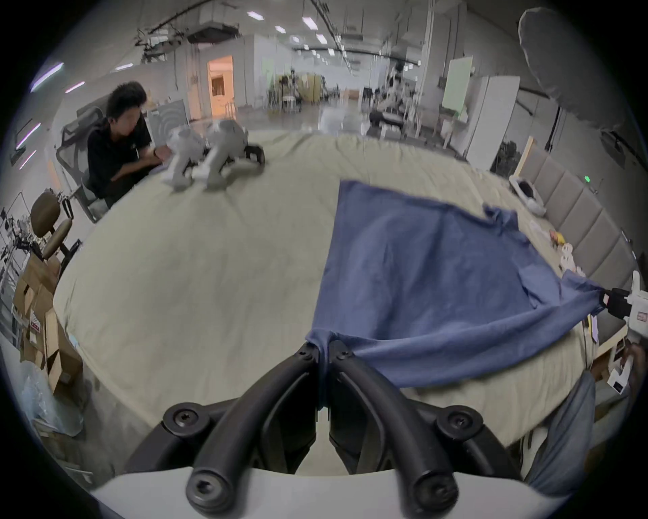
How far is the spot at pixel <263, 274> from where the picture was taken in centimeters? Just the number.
27.3
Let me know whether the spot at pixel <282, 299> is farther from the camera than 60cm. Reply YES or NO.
NO
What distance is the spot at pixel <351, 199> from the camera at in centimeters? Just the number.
41.0
